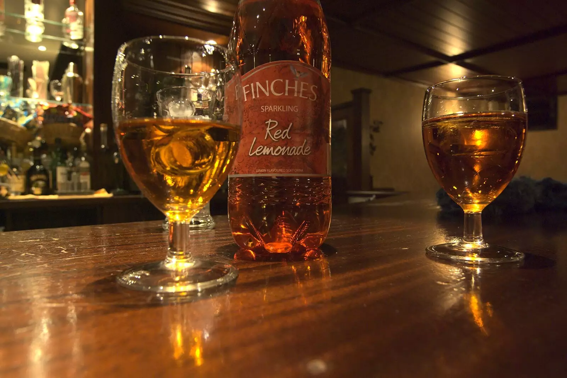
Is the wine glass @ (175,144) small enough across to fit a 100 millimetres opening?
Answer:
yes
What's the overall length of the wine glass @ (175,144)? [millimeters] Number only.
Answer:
144
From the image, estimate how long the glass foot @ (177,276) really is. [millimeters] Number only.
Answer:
67
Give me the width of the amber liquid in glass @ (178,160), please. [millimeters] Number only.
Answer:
62
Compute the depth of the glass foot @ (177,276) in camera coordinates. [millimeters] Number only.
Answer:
303
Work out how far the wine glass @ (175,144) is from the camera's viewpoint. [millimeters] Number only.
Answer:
312
